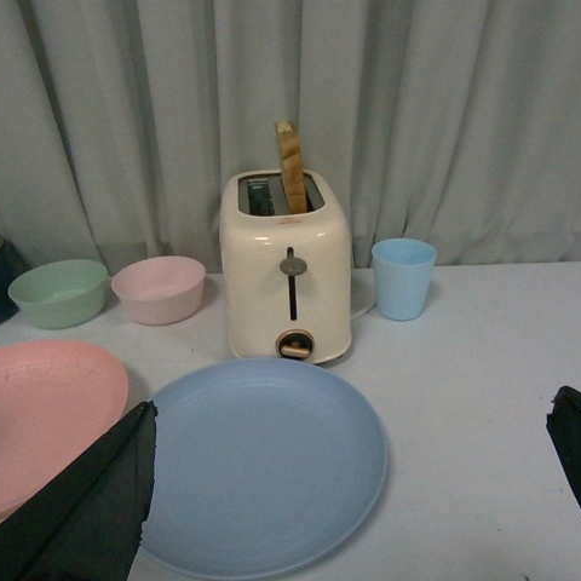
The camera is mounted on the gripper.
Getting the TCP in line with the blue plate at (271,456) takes 1.1 inches to the left and 10.1 inches down.
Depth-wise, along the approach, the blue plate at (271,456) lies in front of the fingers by 8.3 inches.
